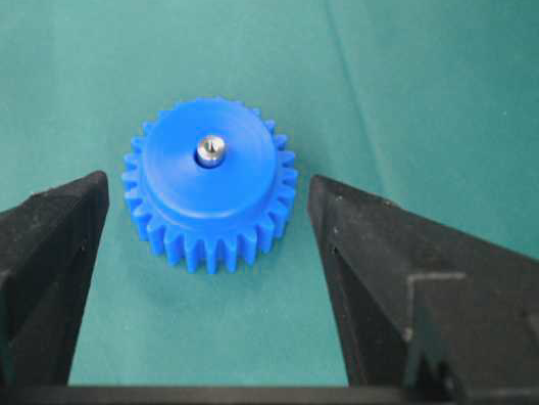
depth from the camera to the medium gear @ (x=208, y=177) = 28.0 cm.
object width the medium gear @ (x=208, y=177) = 7.6 cm.
